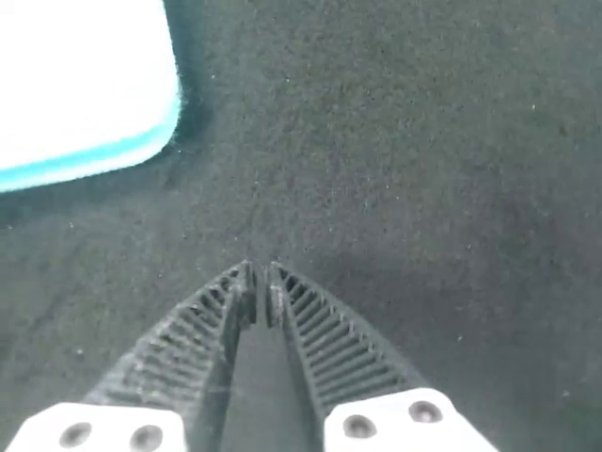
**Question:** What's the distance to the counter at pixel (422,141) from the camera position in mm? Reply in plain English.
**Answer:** 194mm, roughly.

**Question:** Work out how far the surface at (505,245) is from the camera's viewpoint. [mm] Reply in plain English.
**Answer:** 186mm or so.

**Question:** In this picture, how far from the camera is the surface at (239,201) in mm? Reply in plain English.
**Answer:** Its depth is about 183mm.

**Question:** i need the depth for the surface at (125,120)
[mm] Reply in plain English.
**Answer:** The depth is 183mm.

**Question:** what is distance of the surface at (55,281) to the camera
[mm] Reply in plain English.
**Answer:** The depth is 170mm.

